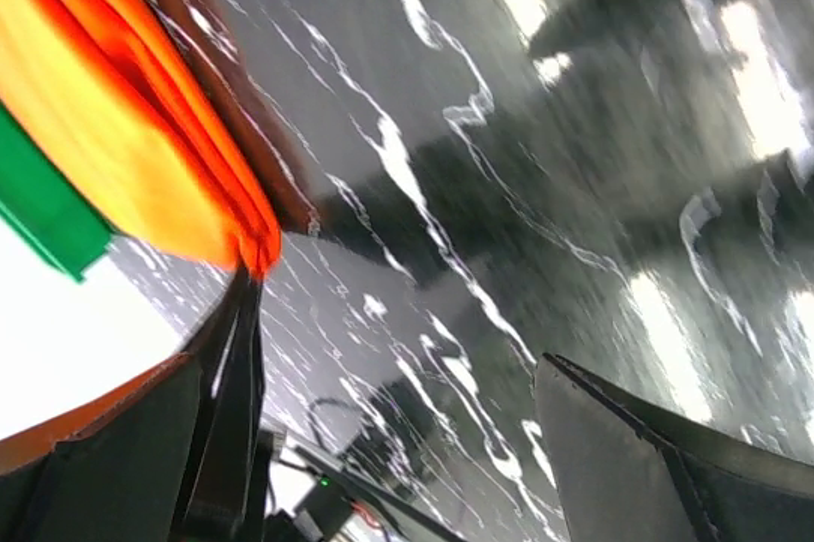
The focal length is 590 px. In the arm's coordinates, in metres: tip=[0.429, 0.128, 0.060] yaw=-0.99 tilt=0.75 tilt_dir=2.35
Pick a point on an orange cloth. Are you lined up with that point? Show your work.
Orange cloth: at (33, 0)
Spot straight below the gripper: (486, 240)
Gap right in the picture ≈ -0.168 m
Gap up in the picture ≈ 0.022 m
Picture right, in the arm's axes = (cos(yaw), sin(yaw)) = (cos(-0.99), sin(-0.99)) = (0.549, -0.836)
Picture up, in the arm's axes = (-sin(yaw), cos(yaw)) = (0.836, 0.549)
Move = gap right × picture right + gap up × picture up = -0.168 × (0.549, -0.836) + 0.022 × (0.836, 0.549) = (-0.074, 0.153) m
New position = tip + move = (0.429, 0.128) + (-0.074, 0.153) = (0.355, 0.281) m
Distance to move = √((-0.074)² + 0.153²) = 0.170 m
Lined up (within 0.02 m)? 0.170 ≥ 0.02, so no
